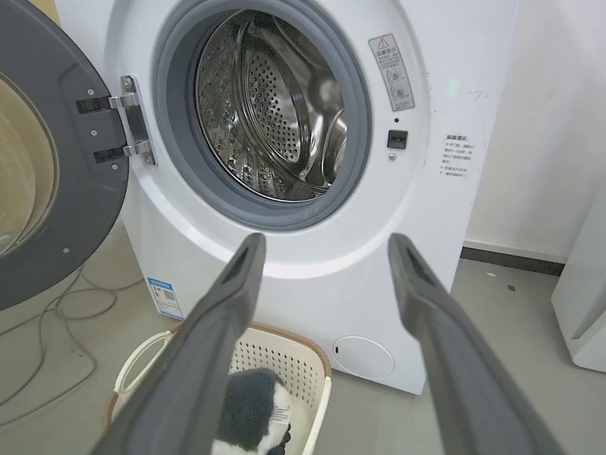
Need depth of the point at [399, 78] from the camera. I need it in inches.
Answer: 13.1 inches
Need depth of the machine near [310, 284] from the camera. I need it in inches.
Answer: 20.0 inches
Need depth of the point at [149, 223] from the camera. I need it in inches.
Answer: 23.7 inches
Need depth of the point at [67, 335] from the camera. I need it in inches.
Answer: 29.8 inches
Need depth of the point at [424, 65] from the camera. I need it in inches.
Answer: 11.9 inches
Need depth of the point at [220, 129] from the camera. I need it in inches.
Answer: 25.4 inches
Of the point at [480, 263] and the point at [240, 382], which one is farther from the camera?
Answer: The point at [480, 263]
